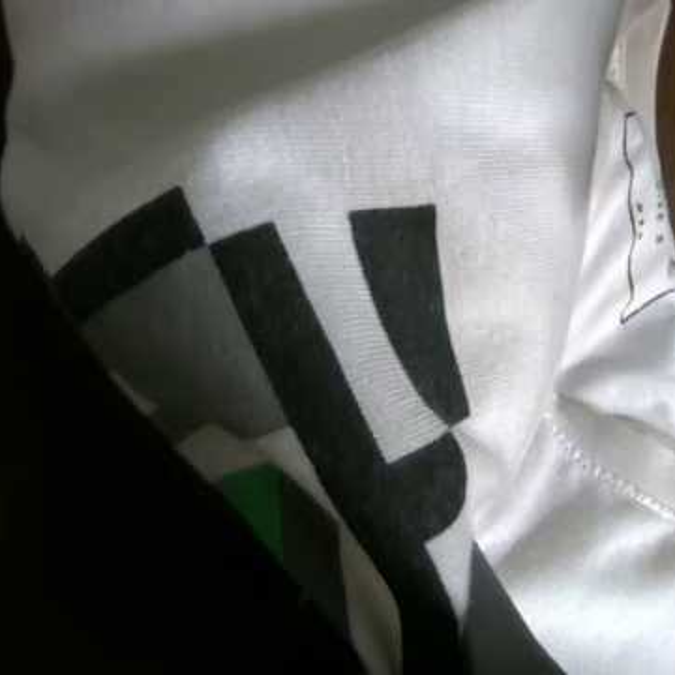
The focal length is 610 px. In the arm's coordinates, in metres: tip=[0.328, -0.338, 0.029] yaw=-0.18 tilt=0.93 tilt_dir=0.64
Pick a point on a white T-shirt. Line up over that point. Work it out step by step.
White T-shirt: at (334, 197)
Where the gripper would land: (274, 527)
Error right in the image ≈ -0.027 m (measured parallel to the ground, though from here the point appears right of the landing spot)
Error up in the image ≈ 0.047 m
Image right, in the arm's axes = (cos(yaw), sin(yaw)) = (cos(-0.18), sin(-0.18)) = (0.984, -0.179)
Image up, in the arm's axes = (-sin(yaw), cos(yaw)) = (0.179, 0.984)
Move = error right × image right + error up × image up = -0.027 × (0.984, -0.179) + 0.047 × (0.179, 0.984) = (-0.018, 0.051) m
New position = tip + move = (0.328, -0.338) + (-0.018, 0.051) = (0.310, -0.287) m
Distance to move = √((-0.018)² + 0.051²) = 0.054 m
Lined up already (within 0.02 m)? 0.054 ≥ 0.02, so no
